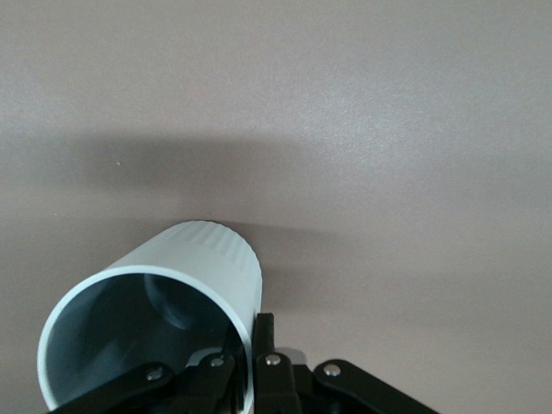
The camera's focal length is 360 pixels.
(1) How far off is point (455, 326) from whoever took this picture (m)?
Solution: About 0.231 m
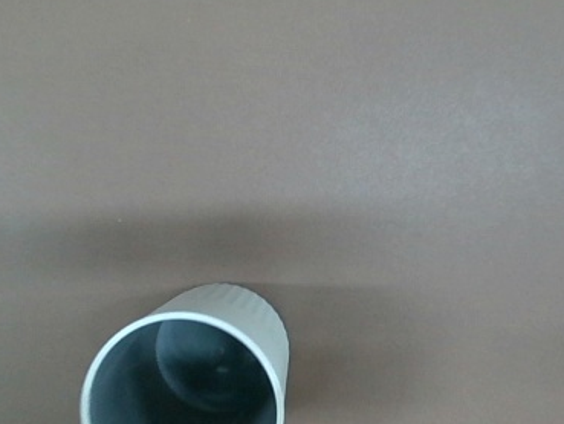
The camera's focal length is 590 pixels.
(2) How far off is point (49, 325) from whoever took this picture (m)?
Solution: About 0.340 m
